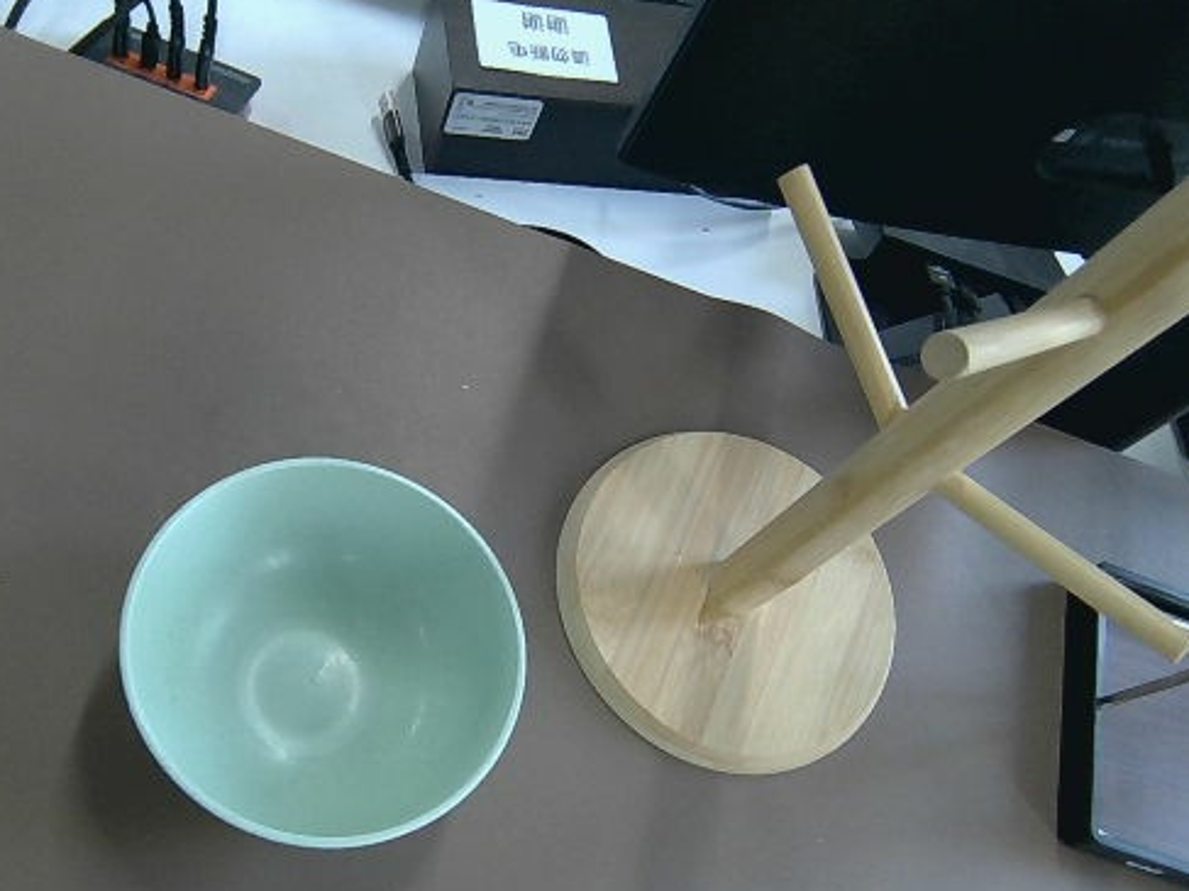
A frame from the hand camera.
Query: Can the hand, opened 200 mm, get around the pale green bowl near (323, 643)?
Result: yes
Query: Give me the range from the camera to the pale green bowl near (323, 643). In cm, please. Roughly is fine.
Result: ~42 cm
